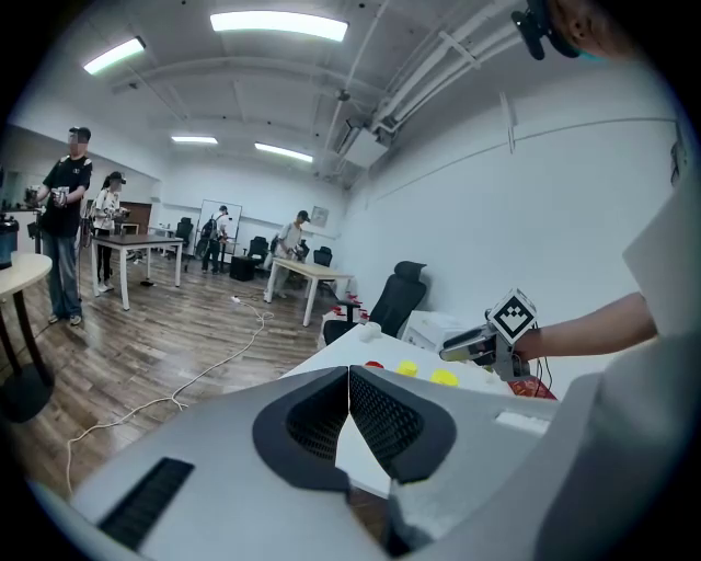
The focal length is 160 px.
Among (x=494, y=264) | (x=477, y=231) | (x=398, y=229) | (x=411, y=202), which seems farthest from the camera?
(x=398, y=229)

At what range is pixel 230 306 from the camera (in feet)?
6.830

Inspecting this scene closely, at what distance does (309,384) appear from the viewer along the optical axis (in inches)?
3.09

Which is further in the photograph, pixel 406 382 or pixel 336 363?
pixel 336 363

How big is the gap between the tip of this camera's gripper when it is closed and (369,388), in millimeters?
30

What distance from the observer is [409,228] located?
5.686 ft

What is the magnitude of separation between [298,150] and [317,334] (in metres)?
4.121

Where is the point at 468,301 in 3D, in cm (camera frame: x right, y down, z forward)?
(78.4, 11.9, 95.8)

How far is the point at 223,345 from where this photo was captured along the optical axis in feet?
4.332

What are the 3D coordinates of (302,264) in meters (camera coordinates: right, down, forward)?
(-0.736, -0.305, 2.575)

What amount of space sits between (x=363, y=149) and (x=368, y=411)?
3.220m

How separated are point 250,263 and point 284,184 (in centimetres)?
245.2

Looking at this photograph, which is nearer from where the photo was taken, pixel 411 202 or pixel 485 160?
pixel 485 160

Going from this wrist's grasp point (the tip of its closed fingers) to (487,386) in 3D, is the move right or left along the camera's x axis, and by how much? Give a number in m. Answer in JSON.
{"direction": "right", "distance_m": 0.503}

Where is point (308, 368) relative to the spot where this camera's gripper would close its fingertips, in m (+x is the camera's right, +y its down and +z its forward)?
(-0.116, 0.171, 0.295)

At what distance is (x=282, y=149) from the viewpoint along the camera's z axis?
2.690m

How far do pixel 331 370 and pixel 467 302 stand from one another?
1183mm

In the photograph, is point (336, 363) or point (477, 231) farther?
point (477, 231)

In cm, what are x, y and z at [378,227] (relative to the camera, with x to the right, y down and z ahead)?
(45.1, -87.5, 247.8)

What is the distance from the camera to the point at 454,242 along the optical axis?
3.749 feet

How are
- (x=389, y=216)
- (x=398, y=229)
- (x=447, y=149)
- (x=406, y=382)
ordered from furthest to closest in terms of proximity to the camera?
(x=389, y=216), (x=398, y=229), (x=447, y=149), (x=406, y=382)

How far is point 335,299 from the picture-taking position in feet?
12.573

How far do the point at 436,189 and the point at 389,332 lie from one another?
1.412m

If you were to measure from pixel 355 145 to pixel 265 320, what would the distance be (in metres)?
3.012

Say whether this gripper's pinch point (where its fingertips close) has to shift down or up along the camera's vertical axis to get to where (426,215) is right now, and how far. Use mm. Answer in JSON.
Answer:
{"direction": "up", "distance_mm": 728}

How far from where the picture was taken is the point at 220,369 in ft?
3.433

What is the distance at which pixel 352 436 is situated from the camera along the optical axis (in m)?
0.243
